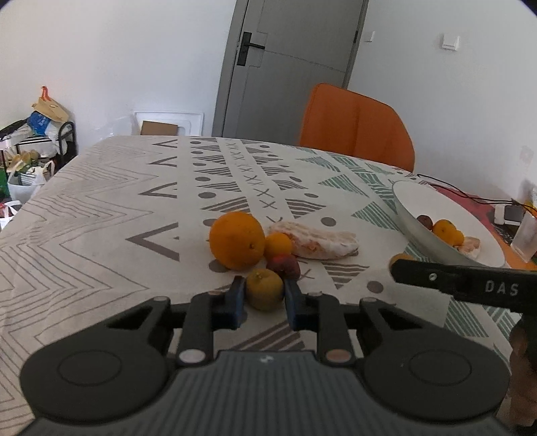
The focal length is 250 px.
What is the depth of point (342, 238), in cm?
22.2
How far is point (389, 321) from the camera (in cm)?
8.1
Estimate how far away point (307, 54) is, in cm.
136.2
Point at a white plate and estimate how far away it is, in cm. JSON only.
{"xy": [415, 199], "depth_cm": 34.0}
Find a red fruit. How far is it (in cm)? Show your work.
Position in the image: (286, 265)
Edge pixels: (266, 267), (299, 267)
Size in pixels = 299 - 266 = 33 px
Physical size ≈ 2.4 cm
Depth = focal length * physical size / size in pixels = 250 * 2.4 / 33 = 18.2 cm
